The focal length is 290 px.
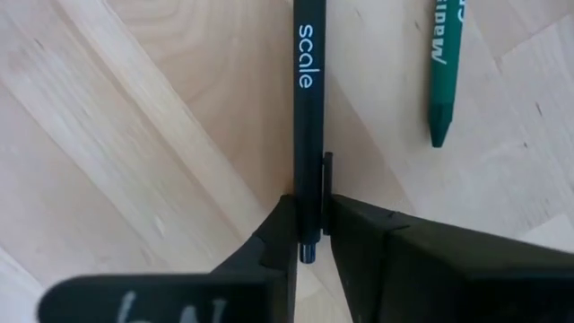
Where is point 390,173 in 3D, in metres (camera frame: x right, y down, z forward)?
(0.037, 0.004, 0.103)

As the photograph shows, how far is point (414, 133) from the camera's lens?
0.323ft

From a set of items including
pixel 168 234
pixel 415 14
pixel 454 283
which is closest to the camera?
pixel 454 283

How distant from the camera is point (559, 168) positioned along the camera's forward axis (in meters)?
0.10

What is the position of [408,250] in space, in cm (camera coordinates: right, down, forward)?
(2.3, 1.7, 5.5)

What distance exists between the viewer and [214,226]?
10.9 cm

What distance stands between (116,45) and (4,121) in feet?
0.16

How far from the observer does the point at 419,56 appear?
0.299ft

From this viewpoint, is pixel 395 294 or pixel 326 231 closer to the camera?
pixel 395 294

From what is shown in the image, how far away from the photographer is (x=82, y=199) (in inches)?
4.12

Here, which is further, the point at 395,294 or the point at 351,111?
the point at 351,111

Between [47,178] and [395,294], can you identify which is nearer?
[395,294]

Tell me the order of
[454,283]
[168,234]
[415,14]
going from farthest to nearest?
[168,234], [415,14], [454,283]

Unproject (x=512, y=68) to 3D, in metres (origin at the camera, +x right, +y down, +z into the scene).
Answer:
(0.073, -0.030, 0.093)

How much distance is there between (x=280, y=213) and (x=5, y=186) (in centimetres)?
10.0

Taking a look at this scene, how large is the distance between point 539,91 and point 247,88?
96mm

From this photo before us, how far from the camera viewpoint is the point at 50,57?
0.09 meters

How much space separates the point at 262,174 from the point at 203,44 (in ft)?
0.15

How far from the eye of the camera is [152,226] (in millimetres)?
108

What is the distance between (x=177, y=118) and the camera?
96 millimetres

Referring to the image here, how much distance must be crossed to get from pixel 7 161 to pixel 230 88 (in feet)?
0.27

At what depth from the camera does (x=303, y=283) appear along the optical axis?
0.12m
